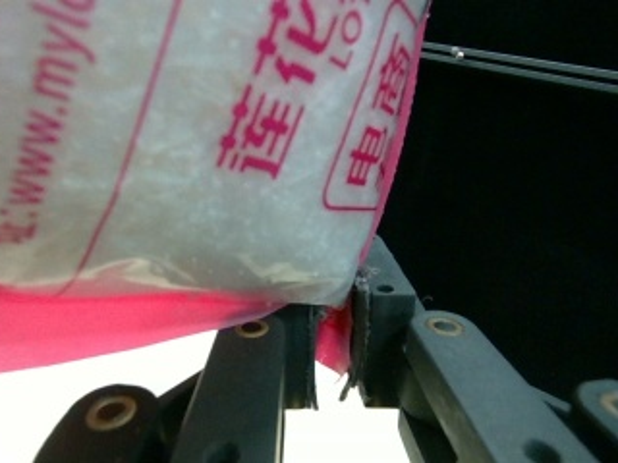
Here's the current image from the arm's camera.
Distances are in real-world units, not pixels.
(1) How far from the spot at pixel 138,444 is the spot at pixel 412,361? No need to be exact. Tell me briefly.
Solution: I get 4 cm.
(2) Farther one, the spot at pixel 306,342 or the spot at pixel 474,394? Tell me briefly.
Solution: That would be the spot at pixel 306,342.
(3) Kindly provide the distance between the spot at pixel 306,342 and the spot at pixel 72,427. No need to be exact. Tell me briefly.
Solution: Close to 4 cm.
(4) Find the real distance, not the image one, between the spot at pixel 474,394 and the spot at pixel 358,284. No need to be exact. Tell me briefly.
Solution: The distance is about 3 cm.
